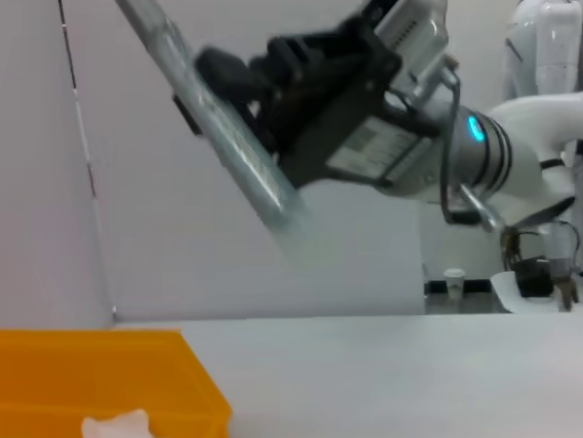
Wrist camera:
Of the point at (171, 227) and the point at (496, 81), the shallower in depth is the point at (171, 227).
The camera sees the point at (173, 307) at a depth of 81.0 cm.
In this image, the depth of the point at (563, 30) is roughly 171.7 cm.
